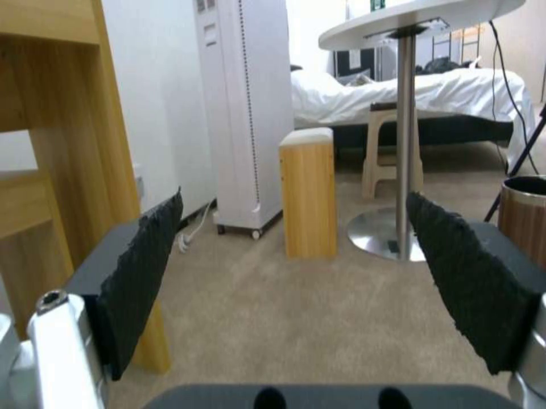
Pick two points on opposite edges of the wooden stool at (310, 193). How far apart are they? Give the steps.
True span ≈ 22.7 cm
Endpoints: (282, 195), (335, 192)
Span in the image = √((335 - 282)² + (195 - 192)²) = 53 px
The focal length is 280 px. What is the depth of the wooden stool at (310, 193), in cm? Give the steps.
Distance from the camera = focal length · true span / span in the image = 280 · 22.7 / 53 = 119.9 cm
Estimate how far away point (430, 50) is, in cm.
416.9
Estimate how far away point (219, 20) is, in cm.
126.0
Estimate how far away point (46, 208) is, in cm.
64.6
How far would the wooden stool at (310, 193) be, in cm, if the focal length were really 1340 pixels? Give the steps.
Distance from the camera = focal length · true span / span in the image = 1340 · 22.7 / 53 = 573.9 cm
